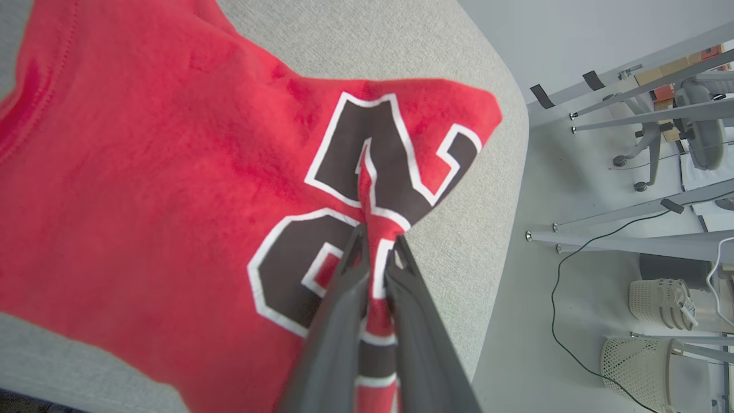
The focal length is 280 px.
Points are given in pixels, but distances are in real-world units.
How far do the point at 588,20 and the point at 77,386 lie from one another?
729 millimetres

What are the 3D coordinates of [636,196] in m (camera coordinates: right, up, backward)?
(1.796, 0.060, -1.807)

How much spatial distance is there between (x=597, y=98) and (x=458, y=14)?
1746mm

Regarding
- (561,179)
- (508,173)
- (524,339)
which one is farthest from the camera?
(561,179)

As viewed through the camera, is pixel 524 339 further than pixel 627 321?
No

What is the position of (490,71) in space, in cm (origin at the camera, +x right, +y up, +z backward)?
(16.1, 17.3, -36.0)

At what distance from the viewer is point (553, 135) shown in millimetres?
1397

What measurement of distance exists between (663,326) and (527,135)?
176.0 centimetres

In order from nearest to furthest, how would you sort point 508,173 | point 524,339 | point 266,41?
point 266,41 < point 508,173 < point 524,339

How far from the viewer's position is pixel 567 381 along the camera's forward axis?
111.5 cm

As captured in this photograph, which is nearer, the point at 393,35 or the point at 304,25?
the point at 304,25

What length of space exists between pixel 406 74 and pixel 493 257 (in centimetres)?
21.7

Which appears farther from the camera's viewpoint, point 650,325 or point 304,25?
point 650,325

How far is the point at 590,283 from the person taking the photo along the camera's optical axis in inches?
52.35

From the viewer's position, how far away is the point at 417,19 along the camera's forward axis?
28.4cm

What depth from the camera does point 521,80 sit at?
23.20 inches

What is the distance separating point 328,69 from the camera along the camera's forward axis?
8.50 inches

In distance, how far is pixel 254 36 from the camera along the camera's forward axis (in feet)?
0.614

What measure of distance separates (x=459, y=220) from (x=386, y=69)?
161mm

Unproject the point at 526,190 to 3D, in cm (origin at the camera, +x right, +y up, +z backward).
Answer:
(68.1, 6.5, -118.5)

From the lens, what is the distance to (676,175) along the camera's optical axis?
230.4 centimetres

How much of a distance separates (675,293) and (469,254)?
5.952 feet

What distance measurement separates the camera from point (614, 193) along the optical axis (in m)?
1.651
